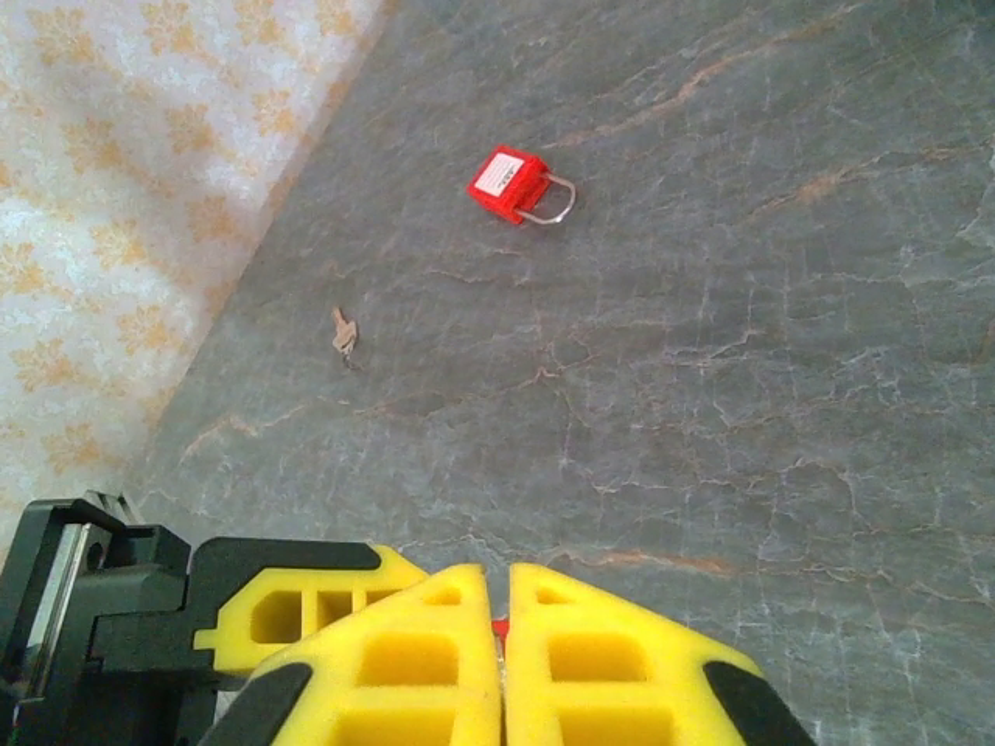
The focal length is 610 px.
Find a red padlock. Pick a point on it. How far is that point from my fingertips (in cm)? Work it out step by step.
Where the fingertips would meet: pixel (506, 596), depth ~ 9.3 cm
Red padlock: pixel (513, 179), depth ~ 36.8 cm
Ahead = object depth - fingertip depth = 36.8 - 9.3 = 27.5 cm
Right of the fingertips ~ 0.6 cm
Down from the fingertips ~ -14.9 cm
Total distance = sqrt(ahead**2 + right**2 + down**2) = sqrt(27.5**2 + 0.6**2 + (-14.9)**2) = 31.3 cm
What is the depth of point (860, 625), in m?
0.190
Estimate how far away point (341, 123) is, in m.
0.633
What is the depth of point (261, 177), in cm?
70.0
